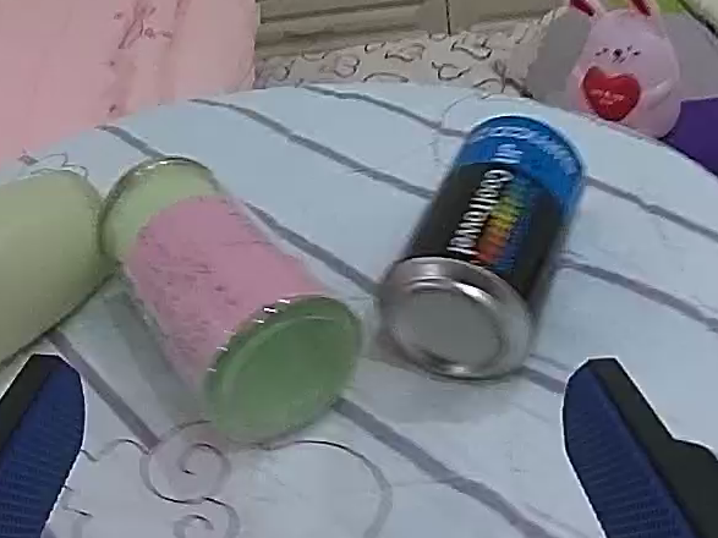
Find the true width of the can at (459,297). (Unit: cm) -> 5.7 cm
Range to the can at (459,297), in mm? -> 268 mm
